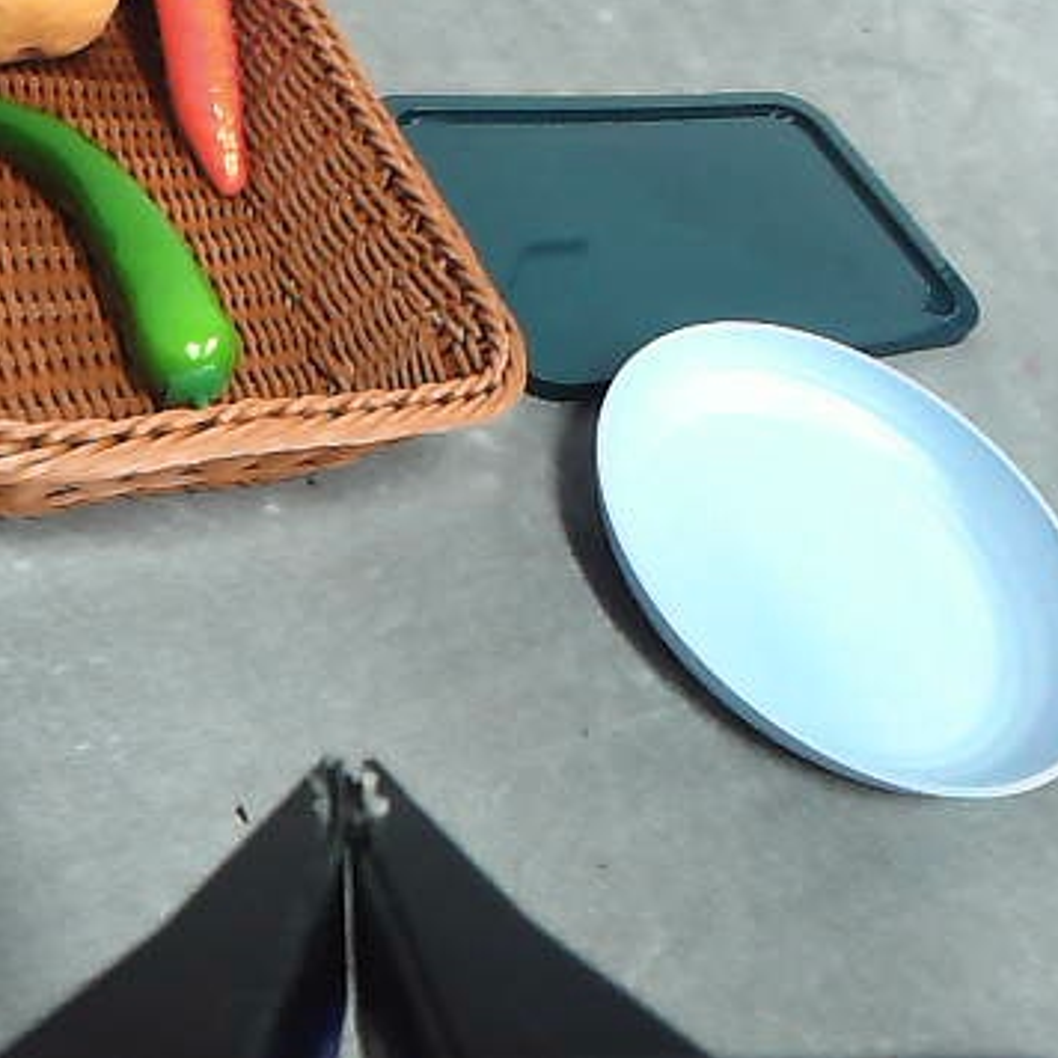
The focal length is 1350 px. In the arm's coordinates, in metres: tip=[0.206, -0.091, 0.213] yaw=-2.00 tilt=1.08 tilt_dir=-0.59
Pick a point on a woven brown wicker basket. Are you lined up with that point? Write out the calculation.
Woven brown wicker basket: at (239, 420)
Spot straight below the gripper: below the image
Offset right in the image ≈ 0.011 m
Offset up in the image ≈ 0.187 m
Image right, in the arm's axes = (cos(yaw), sin(yaw)) = (cos(-2.00), sin(-2.00)) = (-0.416, -0.909)
Image up, in the arm's axes = (-sin(yaw), cos(yaw)) = (0.909, -0.416)
Move = offset right · image right + offset up · image up = 0.011 · (-0.416, -0.909) + 0.187 · (0.909, -0.416) = (0.165, -0.088) m
Target = tip + move = (0.206, -0.091) + (0.165, -0.088) = (0.371, -0.179) m
Length of the move = √(0.165² + (-0.088)²) = 0.187 m
Lined up (within 0.02 m)? 0.187 ≥ 0.02, so no
